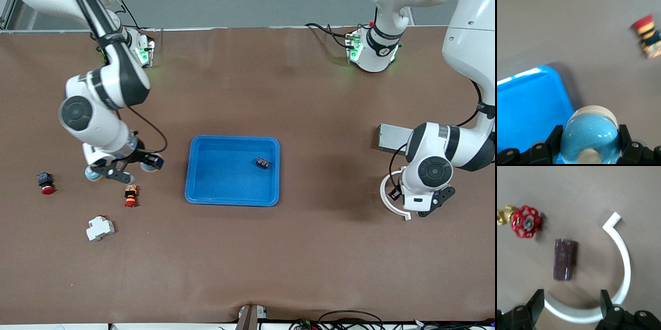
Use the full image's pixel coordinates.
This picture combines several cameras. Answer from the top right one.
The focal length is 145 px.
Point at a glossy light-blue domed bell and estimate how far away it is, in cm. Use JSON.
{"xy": [590, 136], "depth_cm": 12.1}
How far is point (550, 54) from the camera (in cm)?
31.9
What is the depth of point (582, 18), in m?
0.301
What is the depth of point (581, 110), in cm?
14.9
